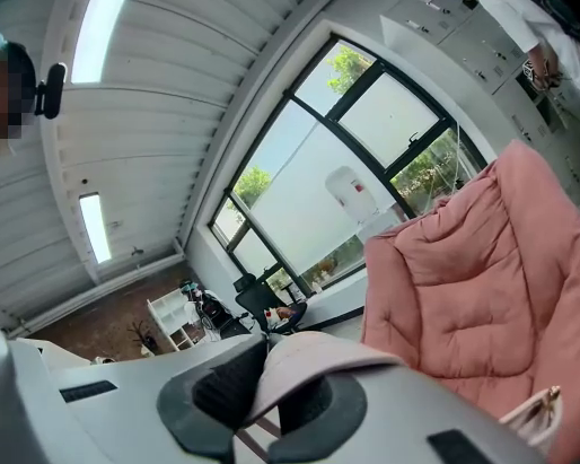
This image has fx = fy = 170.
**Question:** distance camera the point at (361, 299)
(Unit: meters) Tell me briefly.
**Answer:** The point at (361, 299) sits 1.756 m from the camera.

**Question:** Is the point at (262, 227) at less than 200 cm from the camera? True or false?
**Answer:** false

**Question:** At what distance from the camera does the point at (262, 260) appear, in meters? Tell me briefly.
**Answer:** Along the camera's viewing axis, the point at (262, 260) is 2.706 m out.

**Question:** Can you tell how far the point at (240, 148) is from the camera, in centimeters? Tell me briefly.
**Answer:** Measured from the camera, the point at (240, 148) is 217.8 cm away.

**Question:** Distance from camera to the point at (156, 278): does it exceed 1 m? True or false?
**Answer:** true

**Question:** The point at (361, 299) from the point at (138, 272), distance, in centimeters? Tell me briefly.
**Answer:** Measured point to point, the point at (361, 299) and the point at (138, 272) are 360.4 cm apart.

